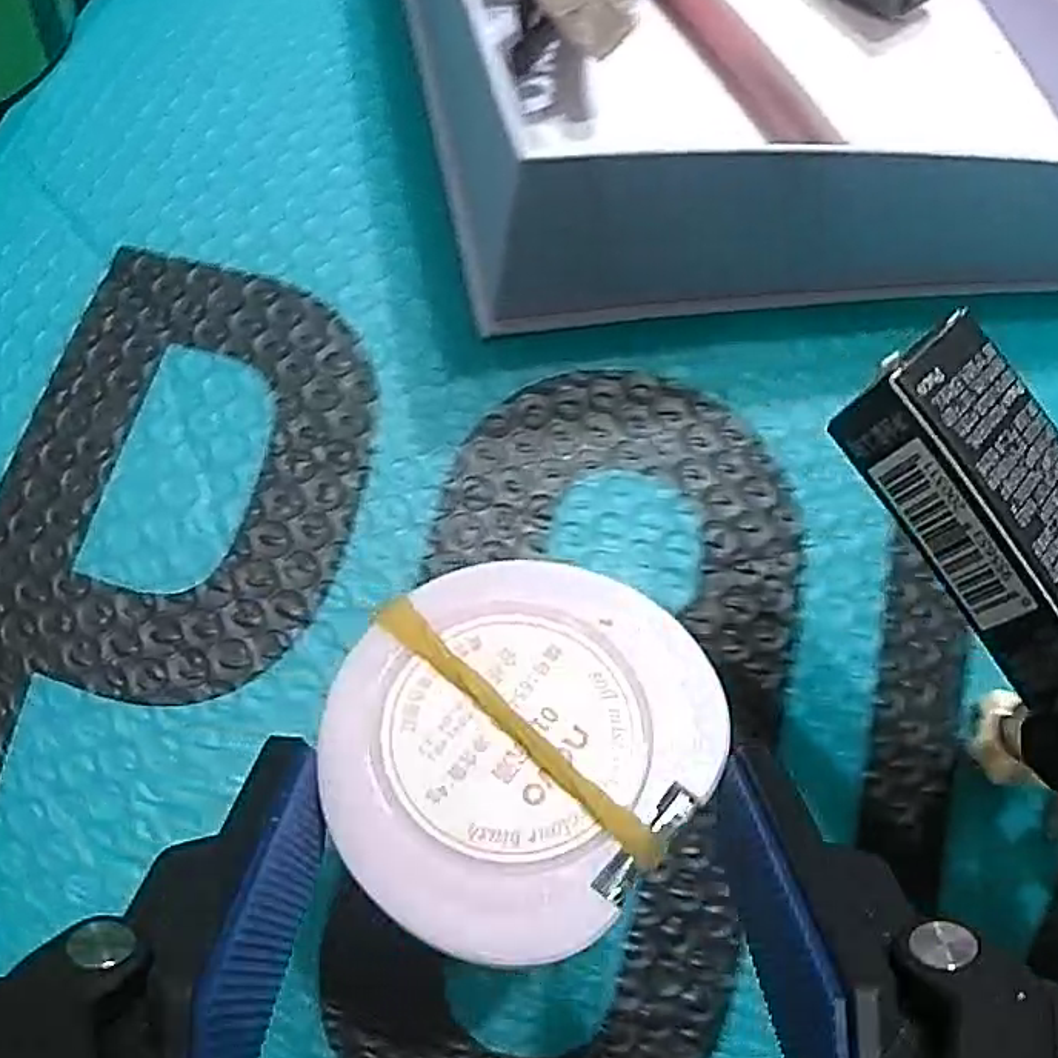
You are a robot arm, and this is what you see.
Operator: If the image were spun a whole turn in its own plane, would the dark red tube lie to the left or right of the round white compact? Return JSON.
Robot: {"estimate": "right"}
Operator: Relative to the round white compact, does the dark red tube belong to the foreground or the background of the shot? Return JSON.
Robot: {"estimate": "the background"}
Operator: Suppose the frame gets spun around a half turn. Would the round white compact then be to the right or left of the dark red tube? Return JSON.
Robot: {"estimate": "right"}
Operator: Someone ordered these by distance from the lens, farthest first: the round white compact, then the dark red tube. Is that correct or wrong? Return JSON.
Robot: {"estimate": "wrong"}
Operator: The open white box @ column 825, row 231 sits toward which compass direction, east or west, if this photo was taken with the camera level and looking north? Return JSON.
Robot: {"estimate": "east"}
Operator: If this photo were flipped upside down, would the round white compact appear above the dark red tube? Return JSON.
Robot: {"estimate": "yes"}
